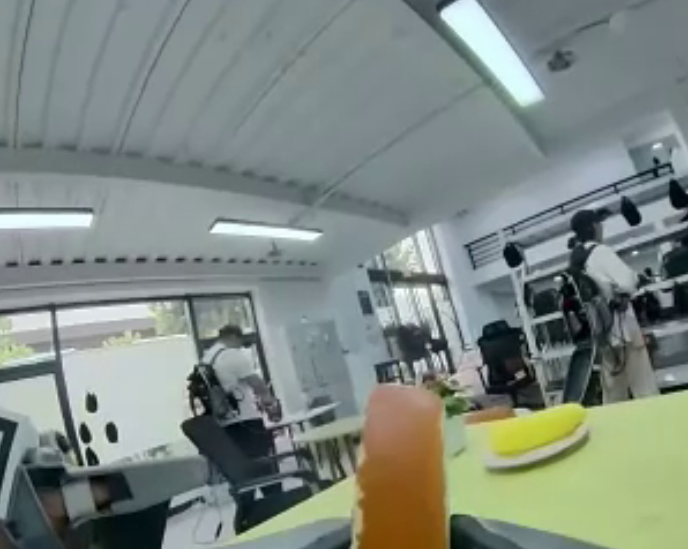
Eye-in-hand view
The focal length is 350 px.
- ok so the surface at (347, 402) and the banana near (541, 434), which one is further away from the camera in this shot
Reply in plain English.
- The surface at (347, 402) is deeper.
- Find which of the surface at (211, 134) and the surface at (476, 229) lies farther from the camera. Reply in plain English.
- It's the surface at (476, 229).
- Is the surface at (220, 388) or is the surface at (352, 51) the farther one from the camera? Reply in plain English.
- the surface at (220, 388)
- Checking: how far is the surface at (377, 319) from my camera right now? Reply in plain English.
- 17.5 feet.
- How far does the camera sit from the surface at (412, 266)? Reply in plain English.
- Around 18.4 feet.
